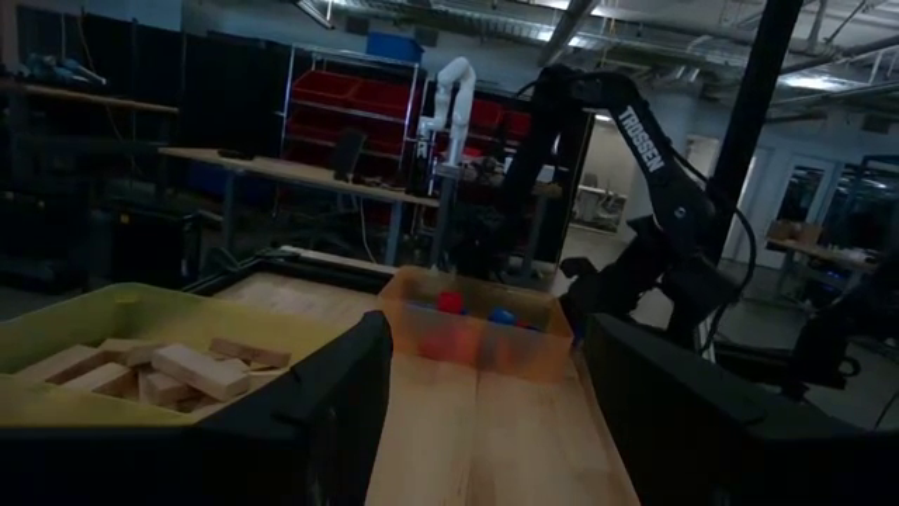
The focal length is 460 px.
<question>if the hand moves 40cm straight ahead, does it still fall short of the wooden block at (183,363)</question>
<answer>no</answer>
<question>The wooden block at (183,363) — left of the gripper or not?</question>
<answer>yes</answer>
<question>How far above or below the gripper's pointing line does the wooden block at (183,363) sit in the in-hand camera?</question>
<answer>down 15.0cm</answer>
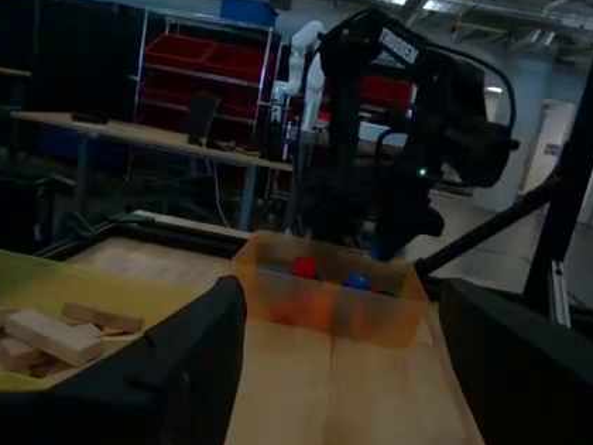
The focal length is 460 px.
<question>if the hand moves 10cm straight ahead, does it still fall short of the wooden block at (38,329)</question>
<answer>yes</answer>
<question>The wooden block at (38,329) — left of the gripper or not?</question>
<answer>yes</answer>
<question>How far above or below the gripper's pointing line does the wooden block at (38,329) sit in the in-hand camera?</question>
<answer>down 15.1cm</answer>
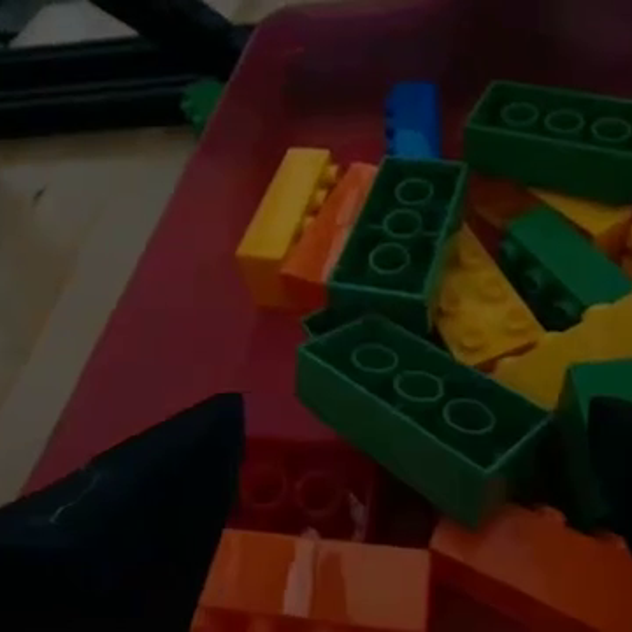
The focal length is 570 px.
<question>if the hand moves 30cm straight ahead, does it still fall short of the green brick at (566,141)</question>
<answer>no</answer>
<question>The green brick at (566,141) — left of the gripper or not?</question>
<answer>no</answer>
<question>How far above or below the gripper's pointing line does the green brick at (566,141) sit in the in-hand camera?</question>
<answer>up 4.4cm</answer>
